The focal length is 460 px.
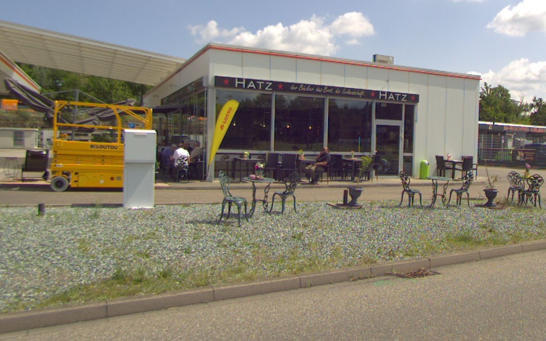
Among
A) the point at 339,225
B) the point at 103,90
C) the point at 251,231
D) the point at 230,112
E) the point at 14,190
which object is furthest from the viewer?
the point at 103,90

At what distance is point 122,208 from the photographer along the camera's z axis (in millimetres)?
9000

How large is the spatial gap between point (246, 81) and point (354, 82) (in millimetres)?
4384

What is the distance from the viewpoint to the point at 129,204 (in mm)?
9225

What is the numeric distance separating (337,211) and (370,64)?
10019mm

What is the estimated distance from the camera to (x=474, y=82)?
1962 cm

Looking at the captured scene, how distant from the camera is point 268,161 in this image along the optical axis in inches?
637

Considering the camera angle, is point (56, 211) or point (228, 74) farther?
point (228, 74)

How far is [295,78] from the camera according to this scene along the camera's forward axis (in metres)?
16.6

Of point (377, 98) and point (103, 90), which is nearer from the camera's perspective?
point (377, 98)

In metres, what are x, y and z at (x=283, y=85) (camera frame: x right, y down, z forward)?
(0.39, -2.93, 16.40)

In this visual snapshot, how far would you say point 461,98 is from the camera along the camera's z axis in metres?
19.4

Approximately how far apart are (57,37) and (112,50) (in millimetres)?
2205

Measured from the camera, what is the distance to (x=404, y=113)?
18581mm

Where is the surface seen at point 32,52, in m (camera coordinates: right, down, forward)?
(-12.87, -6.15, 26.21)

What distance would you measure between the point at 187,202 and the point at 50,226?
2836 millimetres

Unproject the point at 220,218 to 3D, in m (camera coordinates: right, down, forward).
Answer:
(-0.88, 0.78, 8.17)

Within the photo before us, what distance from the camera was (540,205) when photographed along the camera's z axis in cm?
1090

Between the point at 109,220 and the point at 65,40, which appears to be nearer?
the point at 109,220

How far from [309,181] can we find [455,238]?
27.9 feet

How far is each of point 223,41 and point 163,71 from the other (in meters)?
12.1

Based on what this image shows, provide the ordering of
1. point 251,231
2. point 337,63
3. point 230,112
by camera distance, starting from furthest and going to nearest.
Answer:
1. point 337,63
2. point 230,112
3. point 251,231

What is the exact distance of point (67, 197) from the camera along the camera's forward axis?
35.2ft
